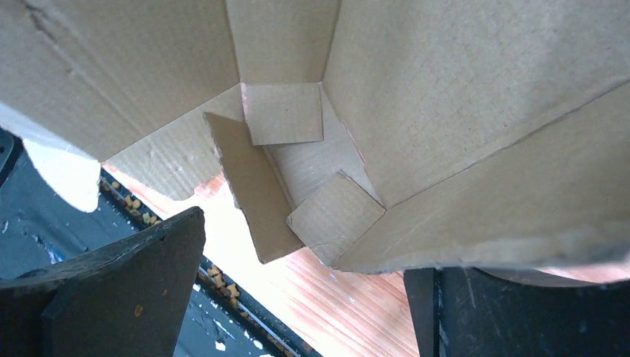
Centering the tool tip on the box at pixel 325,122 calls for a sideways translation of 1.4 cm right.
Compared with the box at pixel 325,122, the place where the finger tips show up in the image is lower.
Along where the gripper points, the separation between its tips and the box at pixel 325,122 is 6.4 cm.
